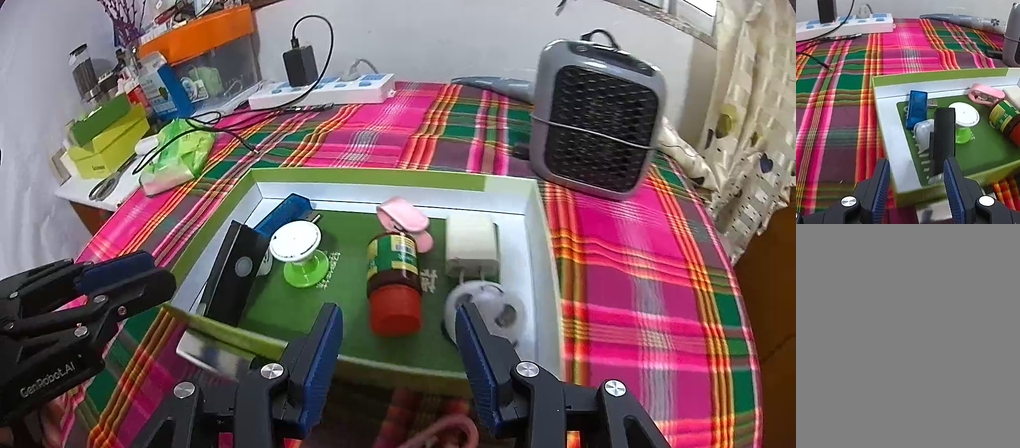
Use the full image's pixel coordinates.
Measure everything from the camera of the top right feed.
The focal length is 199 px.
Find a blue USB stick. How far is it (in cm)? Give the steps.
Pixel: (917, 104)
Endpoints: (906, 110), (926, 111)
Apparent size = sqrt((926 - 906)^2 + (111 - 110)^2) = 20 px
Physical size ≈ 2.3 cm
Depth = focal length * physical size / apparent size = 199 * 2.3 / 20 = 22.9 cm
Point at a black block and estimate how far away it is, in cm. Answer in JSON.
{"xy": [945, 135], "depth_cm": 16.1}
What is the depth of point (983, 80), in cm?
27.8
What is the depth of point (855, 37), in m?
0.388
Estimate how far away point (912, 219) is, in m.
0.151
